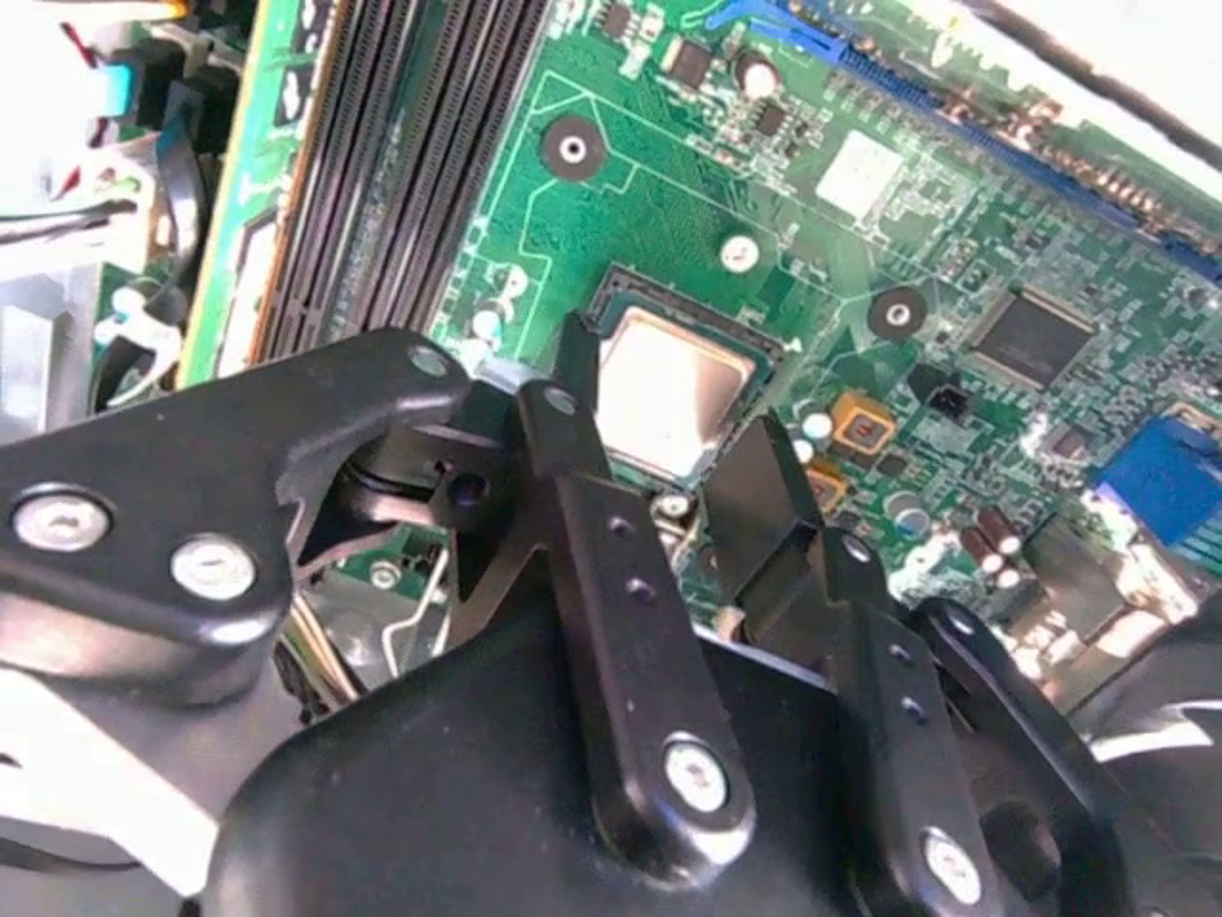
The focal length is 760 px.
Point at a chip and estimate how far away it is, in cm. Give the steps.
Pixel: (1033, 339)
Opposite edges: (1008, 375), (1054, 303)
Size in the image = √((1054 - 1008)² + (375 - 303)²) = 85 px
Real size ≈ 1.8 cm
Depth = focal length · real size / size in the image = 760 · 1.8 / 85 = 16.1 cm
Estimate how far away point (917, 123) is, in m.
0.141
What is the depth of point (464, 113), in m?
0.137
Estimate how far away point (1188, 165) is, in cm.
7.6
